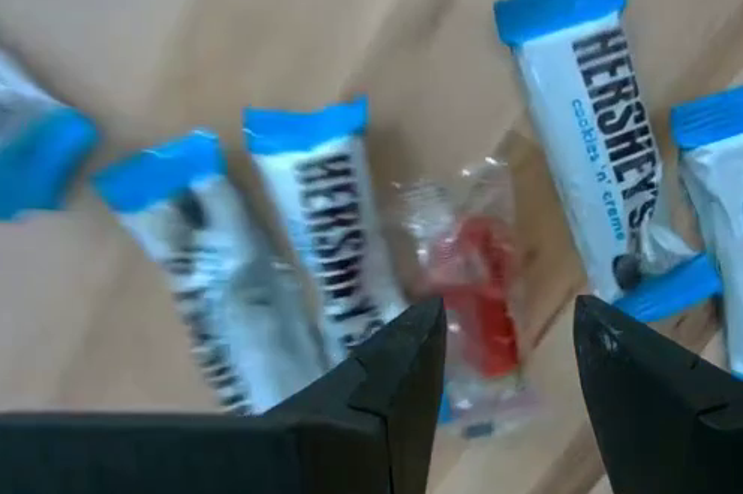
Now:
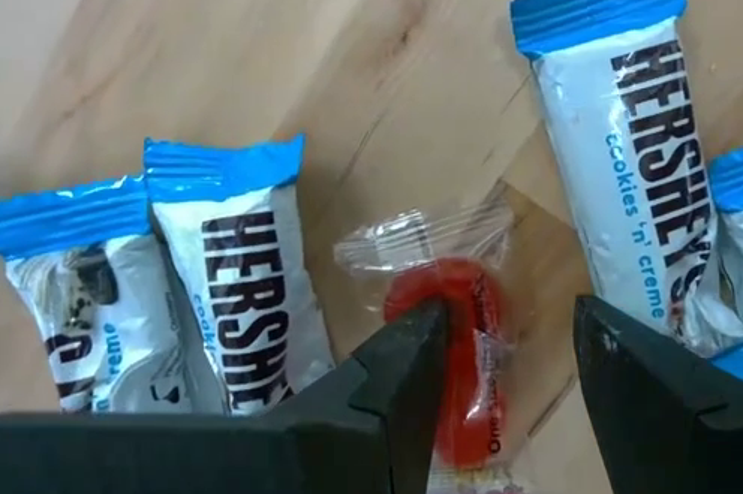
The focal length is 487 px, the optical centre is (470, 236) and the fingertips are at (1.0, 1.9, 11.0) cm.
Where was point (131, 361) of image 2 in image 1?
[229, 271]
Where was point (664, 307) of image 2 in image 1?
[624, 232]
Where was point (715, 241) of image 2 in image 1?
[662, 181]
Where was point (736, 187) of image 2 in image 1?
[692, 130]
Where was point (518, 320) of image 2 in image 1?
[526, 242]
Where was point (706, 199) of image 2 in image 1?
[651, 148]
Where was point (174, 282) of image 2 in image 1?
[266, 209]
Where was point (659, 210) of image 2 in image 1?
[615, 155]
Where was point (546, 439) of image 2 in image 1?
[549, 348]
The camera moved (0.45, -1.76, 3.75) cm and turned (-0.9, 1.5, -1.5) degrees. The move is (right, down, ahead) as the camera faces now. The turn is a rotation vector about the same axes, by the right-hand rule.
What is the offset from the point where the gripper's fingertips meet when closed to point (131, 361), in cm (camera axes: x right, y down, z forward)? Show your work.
Same point in image 1: (229, 271)
Lens distortion: small
Without the rotation = (229, 271) rotated by (0.9, -1.5, 1.5) degrees = (212, 257)
Shift in y = 257 − 361 = -104 px
Pixels from centre = 257 − 236 = 21 px
Depth = (focal length × move down − pixels from centre × move ahead) / shift = (487 × (-1.76) − 21 × 3.75) / (-104) = (-857.12 − 78.75) / (-104) = -935.87 / (-104) = 9.0 cm
Right of the camera ≈ -6.4 cm
Down from the camera ≈ 2.4 cm
Offset = (right, down, depth) − fingertips = (-6.4, 2.4, 9.0) − (1.0, 1.9, 11.0) = (-7.4, 0.5, -2.0) cm
Between the fingers? no
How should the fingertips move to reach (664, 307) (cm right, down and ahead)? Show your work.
Same point in image 1: (624, 232)
Lens distortion: small
Without the rotation = (624, 232) rotated by (0.9, -1.5, 1.5) degrees = (610, 228)
Shift in y = 228 − 307 = -79 px
Pixels from centre = 228 − 236 = -8 px
Depth = (focal length × move down − pixels from centre × move ahead) / shift = (487 × (-1.76) − (-8) × 3.75) / (-79) = (-857.12 − (-30)) / (-79) = -827.12 / (-79) = 10.5 cm
Right of the camera = (x − centre x) × depth / focal length = (664 − 470) × 10.5 / 487 = 4.2 cm
Down from the camera = (y − centre y) × depth / focal length = (307 − 236) × 10.5 / 487 = 1.5 cm
Offset = (right, down, depth) − fingertips = (4.2, 1.5, 10.5) − (1.0, 1.9, 11.0) = (3.2, -0.4, -0.5) cm
Between the fingers? maybe
